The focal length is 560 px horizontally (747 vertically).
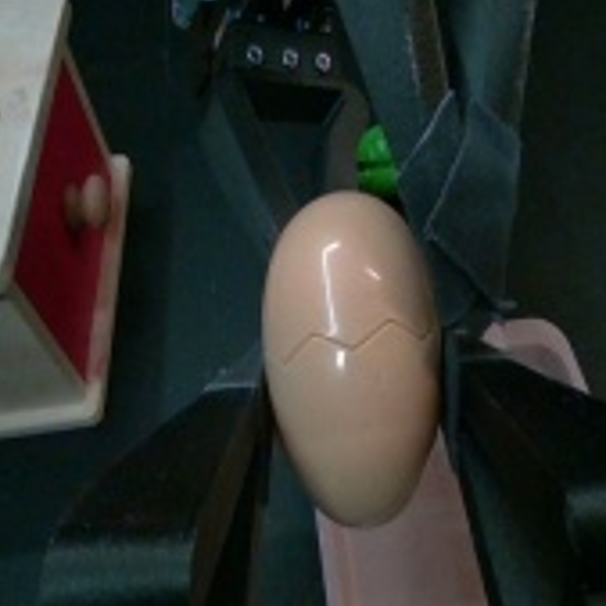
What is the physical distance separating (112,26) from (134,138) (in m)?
0.099

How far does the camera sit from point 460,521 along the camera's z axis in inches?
10.60

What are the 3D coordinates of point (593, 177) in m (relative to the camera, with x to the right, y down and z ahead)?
(0.186, -0.060, 0.344)

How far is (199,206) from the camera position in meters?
0.365

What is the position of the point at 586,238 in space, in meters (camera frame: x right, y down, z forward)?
(0.171, -0.029, 0.327)

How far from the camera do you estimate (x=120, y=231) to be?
0.349 metres

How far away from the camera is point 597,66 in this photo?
0.383 m

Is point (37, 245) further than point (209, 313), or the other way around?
point (209, 313)

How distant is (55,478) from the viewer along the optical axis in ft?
0.989

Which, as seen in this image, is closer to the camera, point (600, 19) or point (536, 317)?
point (536, 317)

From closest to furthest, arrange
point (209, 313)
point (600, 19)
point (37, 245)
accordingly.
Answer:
1. point (37, 245)
2. point (209, 313)
3. point (600, 19)

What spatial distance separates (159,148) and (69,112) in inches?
3.54

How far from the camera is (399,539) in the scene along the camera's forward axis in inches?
10.57

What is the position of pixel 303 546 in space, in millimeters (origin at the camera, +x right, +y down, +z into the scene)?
(0, 87, 274)

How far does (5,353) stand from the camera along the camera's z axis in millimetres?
266

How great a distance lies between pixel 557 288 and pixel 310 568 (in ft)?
0.594

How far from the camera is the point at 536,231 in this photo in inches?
13.11

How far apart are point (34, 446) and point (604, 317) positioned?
0.316 m

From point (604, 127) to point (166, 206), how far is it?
0.293 m

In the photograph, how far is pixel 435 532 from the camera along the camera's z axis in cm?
26.8

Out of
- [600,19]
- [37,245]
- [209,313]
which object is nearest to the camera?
[37,245]

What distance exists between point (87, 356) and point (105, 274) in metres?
0.041

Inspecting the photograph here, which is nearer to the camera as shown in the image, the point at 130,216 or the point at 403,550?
the point at 403,550
